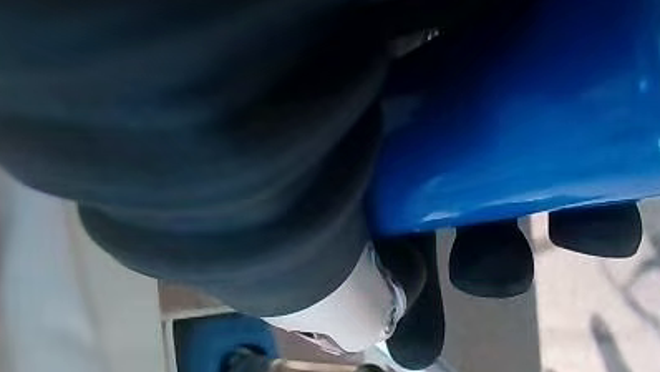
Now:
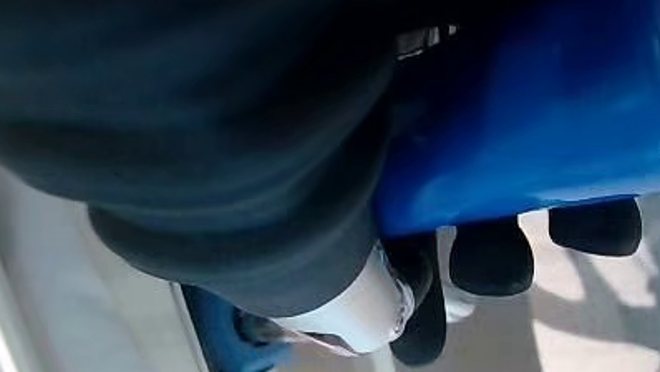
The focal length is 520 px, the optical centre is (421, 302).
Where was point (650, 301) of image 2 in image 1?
out of view
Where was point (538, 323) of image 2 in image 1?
out of view
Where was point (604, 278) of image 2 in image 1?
out of view
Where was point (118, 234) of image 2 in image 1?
on the gripper
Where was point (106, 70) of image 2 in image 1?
on the gripper
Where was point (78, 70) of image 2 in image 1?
on the gripper
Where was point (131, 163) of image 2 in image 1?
on the gripper
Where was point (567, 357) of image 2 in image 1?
out of view
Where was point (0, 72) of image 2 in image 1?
on the gripper
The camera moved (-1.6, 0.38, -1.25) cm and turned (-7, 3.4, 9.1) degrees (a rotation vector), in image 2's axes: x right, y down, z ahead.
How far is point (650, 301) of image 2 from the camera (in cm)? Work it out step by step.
Match in image 1: out of view, so can't triangulate
Depth ≈ 56.1 cm
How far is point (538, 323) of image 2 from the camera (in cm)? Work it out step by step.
Match in image 1: out of view, so can't triangulate
Depth ≈ 63.5 cm
